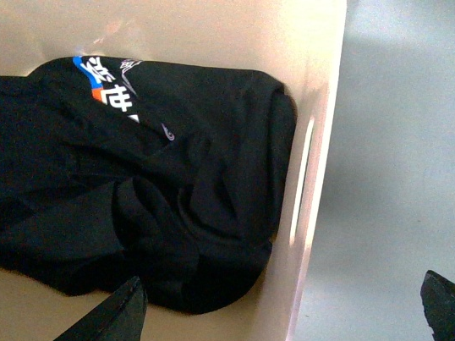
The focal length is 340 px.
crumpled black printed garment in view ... Yes
